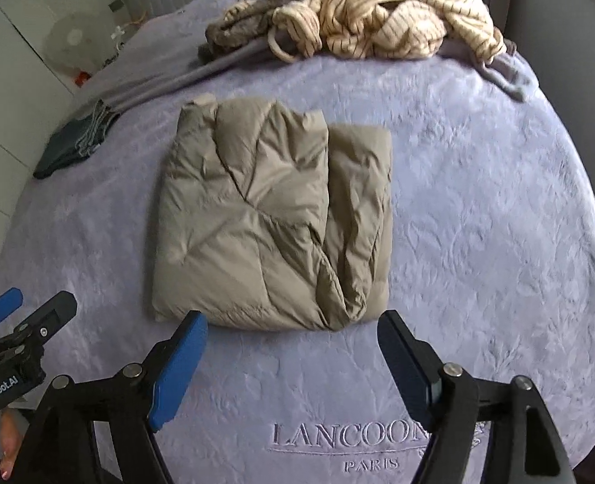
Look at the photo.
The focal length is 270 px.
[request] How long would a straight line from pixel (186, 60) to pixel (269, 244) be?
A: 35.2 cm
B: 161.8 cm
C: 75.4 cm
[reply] C: 75.4 cm
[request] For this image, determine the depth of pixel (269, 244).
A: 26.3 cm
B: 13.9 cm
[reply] A: 26.3 cm
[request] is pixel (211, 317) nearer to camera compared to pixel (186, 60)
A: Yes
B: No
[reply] A: Yes
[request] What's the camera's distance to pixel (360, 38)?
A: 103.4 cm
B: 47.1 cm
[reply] B: 47.1 cm
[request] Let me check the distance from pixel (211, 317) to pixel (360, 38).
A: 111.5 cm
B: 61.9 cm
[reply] B: 61.9 cm
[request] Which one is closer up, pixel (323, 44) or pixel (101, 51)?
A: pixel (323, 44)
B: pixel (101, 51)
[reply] A: pixel (323, 44)
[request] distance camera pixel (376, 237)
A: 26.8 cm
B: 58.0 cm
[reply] A: 26.8 cm
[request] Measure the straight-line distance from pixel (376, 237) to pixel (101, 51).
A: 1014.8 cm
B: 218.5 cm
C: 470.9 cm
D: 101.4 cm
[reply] B: 218.5 cm
